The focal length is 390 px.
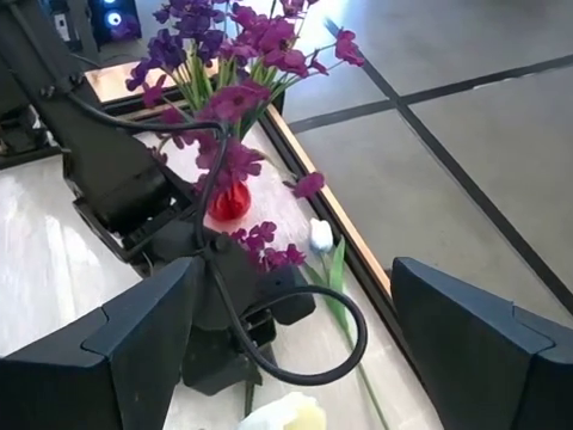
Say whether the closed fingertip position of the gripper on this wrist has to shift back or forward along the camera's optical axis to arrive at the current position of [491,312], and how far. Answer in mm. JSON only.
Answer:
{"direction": "back", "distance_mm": 35}

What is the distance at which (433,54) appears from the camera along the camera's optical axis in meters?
2.390

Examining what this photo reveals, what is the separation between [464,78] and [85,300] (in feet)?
7.910

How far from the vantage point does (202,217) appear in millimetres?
283

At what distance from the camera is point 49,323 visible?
0.449 m

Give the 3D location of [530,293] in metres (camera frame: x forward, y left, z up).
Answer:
(1.567, -0.957, -0.307)

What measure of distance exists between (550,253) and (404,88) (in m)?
1.094

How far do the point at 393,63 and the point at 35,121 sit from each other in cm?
213.6

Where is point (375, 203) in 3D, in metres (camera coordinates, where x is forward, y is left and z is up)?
(1.710, -0.384, 0.050)

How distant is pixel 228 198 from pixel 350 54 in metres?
0.240

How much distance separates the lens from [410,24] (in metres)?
2.547

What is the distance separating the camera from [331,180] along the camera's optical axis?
5.738 ft

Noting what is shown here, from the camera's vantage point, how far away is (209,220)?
550mm

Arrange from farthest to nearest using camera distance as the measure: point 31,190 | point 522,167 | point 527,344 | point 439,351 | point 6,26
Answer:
1. point 522,167
2. point 31,190
3. point 6,26
4. point 439,351
5. point 527,344

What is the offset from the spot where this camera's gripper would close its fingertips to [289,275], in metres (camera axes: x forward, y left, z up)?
(0.270, 0.002, -0.041)

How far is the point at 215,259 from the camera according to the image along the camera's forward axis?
0.275 metres

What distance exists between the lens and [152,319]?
72 mm

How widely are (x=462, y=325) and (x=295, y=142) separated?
1.900 feet

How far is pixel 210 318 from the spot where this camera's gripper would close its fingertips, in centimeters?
18.4

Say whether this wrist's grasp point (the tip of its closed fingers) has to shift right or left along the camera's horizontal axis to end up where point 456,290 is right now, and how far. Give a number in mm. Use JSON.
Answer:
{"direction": "right", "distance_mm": 32}

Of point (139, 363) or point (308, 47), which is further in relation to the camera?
point (308, 47)

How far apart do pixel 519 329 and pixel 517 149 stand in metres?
2.279

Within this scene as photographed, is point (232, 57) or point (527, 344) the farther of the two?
point (232, 57)

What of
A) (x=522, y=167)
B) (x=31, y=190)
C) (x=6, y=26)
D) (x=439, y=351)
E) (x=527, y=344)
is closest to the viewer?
(x=527, y=344)

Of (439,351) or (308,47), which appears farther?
(308,47)

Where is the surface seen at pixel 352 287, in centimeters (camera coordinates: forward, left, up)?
(52.6, -8.8, -9.6)

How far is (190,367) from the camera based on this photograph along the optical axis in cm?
31.8
